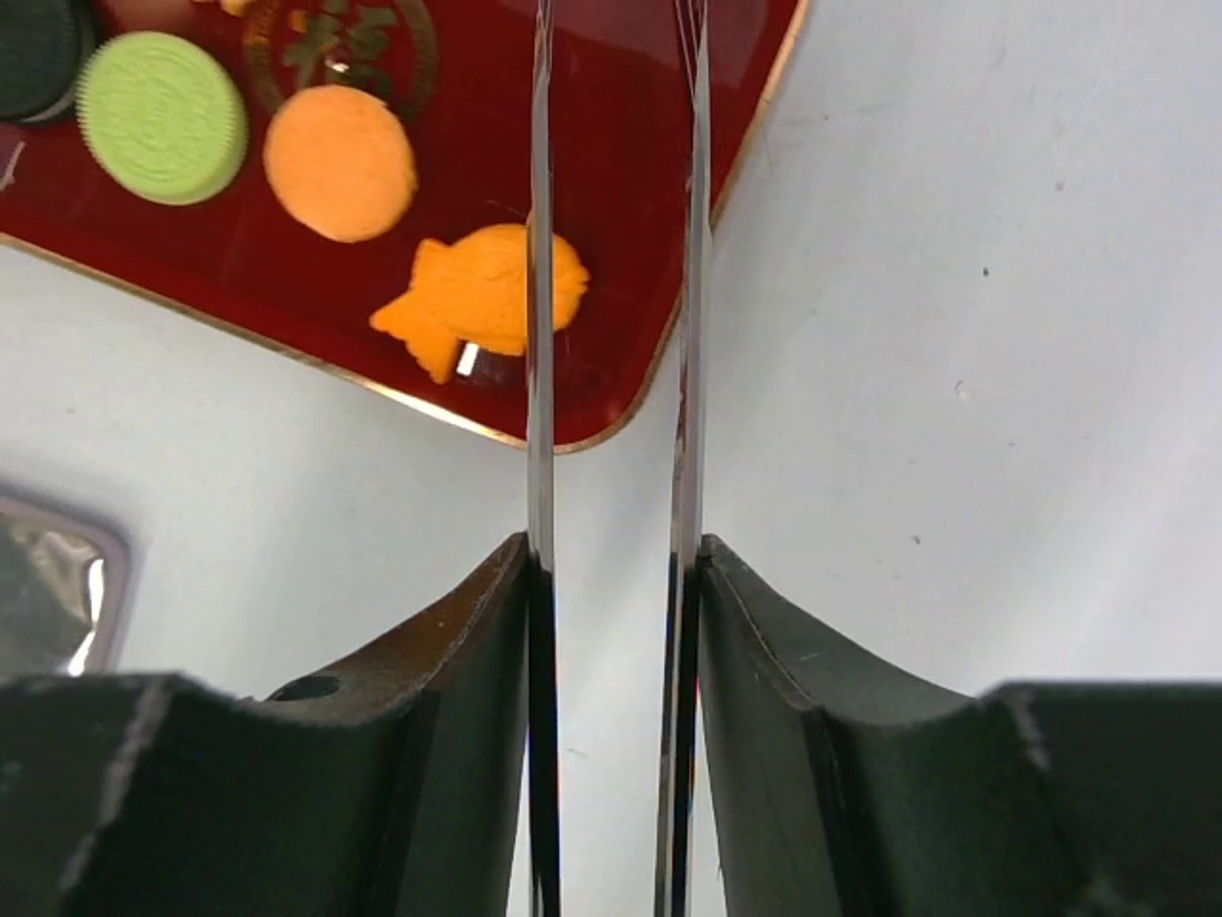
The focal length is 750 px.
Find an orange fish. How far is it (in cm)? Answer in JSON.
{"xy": [482, 291], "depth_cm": 20.8}
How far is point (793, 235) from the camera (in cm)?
22.6
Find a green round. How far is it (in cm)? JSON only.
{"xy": [163, 119], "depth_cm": 20.6}
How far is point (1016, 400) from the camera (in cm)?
23.5
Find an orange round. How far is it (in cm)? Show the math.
Location: (338, 161)
Edge pixels: (268, 126), (411, 198)
Size in pixels = √((411 − 268)² + (198 − 126)²) = 160 px
Actual size ≈ 4.4 cm
Depth = focal length × actual size / size in pixels = 750 × 4.4 / 160 = 20.6 cm
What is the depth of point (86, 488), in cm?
23.5
